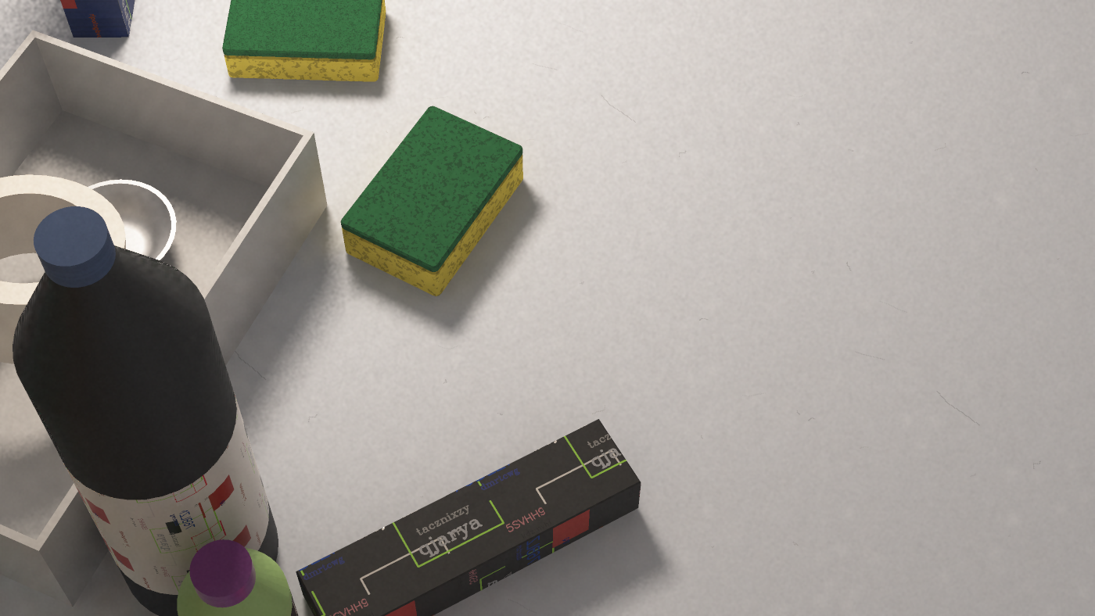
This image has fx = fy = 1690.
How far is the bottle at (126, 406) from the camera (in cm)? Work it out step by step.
Physical size ≈ 8.5 cm
Edge pixels: (54, 445), (222, 357)
Size in pixels = √((222 - 54)² + (445 - 357)²) = 190 px
Distance from the camera = focal length · physical size / size in pixels = 1690 · 8.5 / 190 = 75.6 cm
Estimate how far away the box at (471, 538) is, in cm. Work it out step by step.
Physical size ≈ 5.5 cm
Edge pixels: (449, 494), (494, 582)
Size in pixels = √((494 - 449)² + (582 - 494)²) = 99 px
Distance from the camera = focal length · physical size / size in pixels = 1690 · 5.5 / 99 = 93.9 cm
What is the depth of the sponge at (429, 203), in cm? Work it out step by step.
Physical size ≈ 11.3 cm
Edge pixels: (381, 270), (483, 128)
Size in pixels = √((483 - 381)² + (270 - 128)²) = 175 px
Distance from the camera = focal length · physical size / size in pixels = 1690 · 11.3 / 175 = 109.1 cm
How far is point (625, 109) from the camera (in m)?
1.127
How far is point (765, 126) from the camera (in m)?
1.120
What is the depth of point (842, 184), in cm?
109.5
